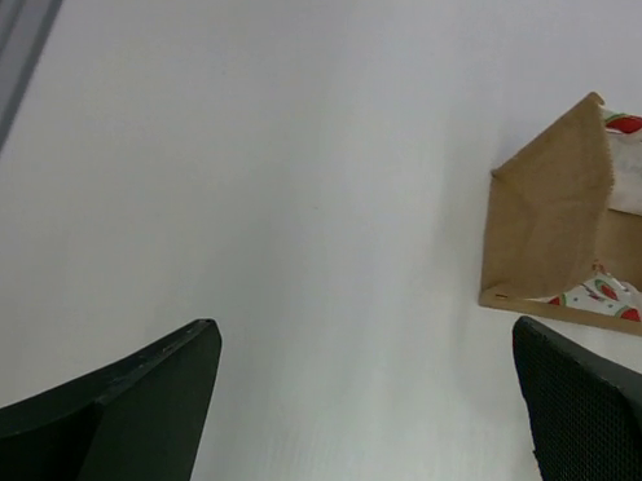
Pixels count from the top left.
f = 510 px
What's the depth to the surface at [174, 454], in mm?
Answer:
116
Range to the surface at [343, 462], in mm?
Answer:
407
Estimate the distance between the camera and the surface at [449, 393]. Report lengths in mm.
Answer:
433
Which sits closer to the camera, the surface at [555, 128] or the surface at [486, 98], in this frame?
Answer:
surface at [555, 128]
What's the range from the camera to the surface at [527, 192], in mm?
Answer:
423
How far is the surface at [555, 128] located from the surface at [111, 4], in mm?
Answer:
427
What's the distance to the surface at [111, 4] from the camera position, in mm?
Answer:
509
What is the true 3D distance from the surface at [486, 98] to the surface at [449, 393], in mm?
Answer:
307
